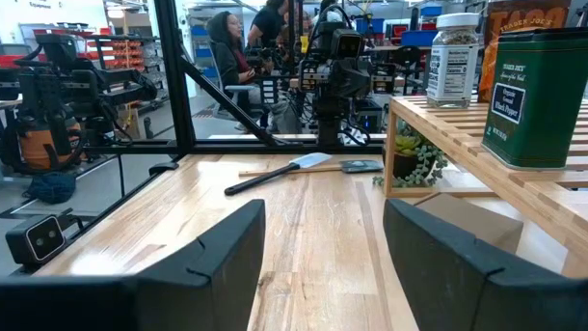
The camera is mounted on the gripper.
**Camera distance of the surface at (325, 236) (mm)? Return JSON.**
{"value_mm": 429}

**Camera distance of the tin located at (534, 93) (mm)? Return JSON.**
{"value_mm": 178}

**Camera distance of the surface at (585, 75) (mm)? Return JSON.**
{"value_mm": 170}

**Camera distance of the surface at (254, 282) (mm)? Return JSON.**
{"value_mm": 92}

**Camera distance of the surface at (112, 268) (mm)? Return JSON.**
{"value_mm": 379}

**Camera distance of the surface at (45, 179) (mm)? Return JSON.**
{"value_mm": 2539}

